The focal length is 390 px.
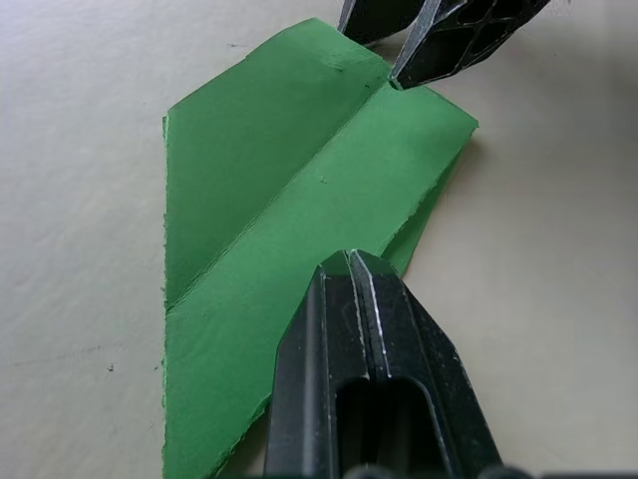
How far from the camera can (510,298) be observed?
0.110 meters

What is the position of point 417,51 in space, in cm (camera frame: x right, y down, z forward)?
(2.9, -5.6, 11.7)

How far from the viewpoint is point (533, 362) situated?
10.2 cm

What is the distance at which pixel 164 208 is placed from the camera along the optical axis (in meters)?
0.110

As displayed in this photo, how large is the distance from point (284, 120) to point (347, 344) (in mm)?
86

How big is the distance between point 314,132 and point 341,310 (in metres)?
0.075

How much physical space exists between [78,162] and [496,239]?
0.129 meters

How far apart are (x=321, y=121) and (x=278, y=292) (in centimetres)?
6.1

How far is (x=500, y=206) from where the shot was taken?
0.412 ft

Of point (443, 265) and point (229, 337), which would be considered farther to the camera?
point (443, 265)

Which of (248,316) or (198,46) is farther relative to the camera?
(198,46)

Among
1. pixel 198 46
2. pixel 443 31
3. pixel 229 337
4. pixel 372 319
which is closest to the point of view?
pixel 372 319

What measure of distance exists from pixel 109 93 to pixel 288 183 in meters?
0.071

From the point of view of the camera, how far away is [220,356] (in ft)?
0.290

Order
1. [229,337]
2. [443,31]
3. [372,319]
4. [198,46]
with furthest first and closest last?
1. [198,46]
2. [443,31]
3. [229,337]
4. [372,319]

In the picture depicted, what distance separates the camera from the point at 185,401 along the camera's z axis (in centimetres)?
8.5

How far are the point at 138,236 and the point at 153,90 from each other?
58 millimetres

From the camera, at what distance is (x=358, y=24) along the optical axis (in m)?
0.148

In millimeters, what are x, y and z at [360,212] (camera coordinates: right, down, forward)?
(12, -8, 114)

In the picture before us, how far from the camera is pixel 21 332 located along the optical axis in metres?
0.092

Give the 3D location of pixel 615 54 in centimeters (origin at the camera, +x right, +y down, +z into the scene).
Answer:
(13.2, -8.2, 17.2)

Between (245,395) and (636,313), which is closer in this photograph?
(245,395)

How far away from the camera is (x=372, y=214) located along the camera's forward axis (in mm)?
114
